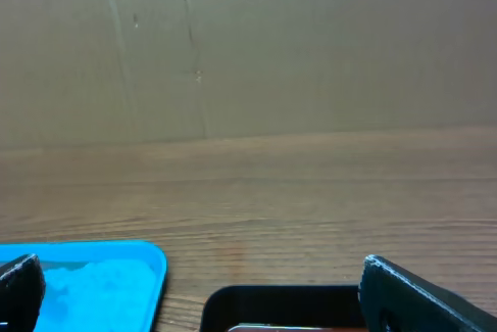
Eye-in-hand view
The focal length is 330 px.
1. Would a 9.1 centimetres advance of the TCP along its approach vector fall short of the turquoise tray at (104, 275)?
Yes
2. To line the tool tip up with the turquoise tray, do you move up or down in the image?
Down
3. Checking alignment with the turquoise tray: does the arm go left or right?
Left
